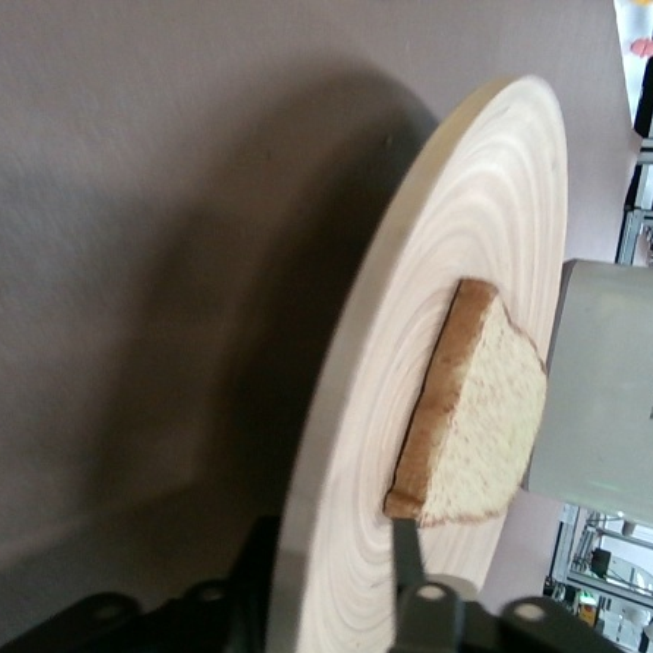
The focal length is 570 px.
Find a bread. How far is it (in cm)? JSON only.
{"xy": [470, 439], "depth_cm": 25.4}
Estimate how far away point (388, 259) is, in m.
0.134
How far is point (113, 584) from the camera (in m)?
0.136
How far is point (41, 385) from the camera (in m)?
0.110
